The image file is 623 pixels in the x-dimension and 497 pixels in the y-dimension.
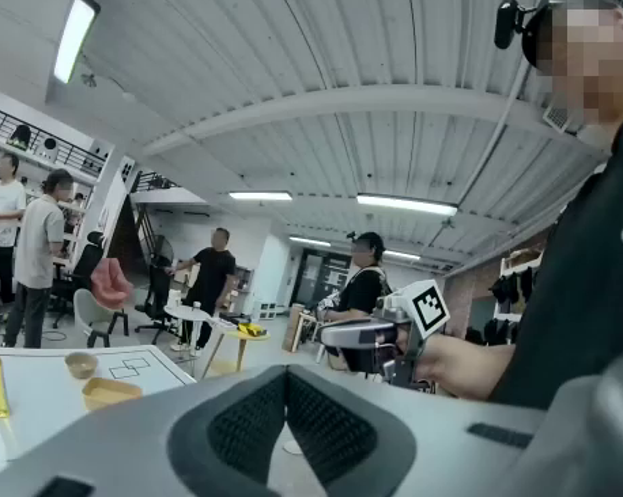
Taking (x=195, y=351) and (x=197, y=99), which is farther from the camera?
(x=195, y=351)

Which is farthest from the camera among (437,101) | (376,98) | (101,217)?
(101,217)

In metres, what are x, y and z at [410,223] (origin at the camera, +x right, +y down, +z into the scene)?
(1.899, -0.498, 3.843)

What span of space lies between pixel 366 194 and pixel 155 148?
3264mm

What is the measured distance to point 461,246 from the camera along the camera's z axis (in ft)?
13.93

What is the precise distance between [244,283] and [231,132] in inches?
137.83

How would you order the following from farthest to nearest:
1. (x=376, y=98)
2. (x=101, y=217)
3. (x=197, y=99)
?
1. (x=101, y=217)
2. (x=197, y=99)
3. (x=376, y=98)

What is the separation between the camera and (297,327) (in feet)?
11.56

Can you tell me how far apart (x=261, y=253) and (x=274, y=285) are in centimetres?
100.1

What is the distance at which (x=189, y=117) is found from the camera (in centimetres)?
209.9

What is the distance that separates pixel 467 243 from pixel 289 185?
155.13 inches

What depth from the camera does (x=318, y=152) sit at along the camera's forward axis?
8.296 feet

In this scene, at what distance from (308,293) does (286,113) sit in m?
4.20

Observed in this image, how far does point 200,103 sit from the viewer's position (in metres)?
1.88

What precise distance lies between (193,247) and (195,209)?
1.15 metres

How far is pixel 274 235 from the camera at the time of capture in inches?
203.95

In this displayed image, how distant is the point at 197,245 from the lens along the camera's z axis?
516.1cm

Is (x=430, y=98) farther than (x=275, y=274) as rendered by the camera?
No

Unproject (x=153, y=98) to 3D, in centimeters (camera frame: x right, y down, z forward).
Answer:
(-178.9, -185.1, 172.5)

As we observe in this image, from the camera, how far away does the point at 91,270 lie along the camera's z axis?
65.77 inches

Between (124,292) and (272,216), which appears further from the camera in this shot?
(272,216)

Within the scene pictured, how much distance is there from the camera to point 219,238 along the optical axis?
91.06 inches

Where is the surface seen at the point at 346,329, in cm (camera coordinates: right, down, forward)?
(4.9, 10.9, 26.6)
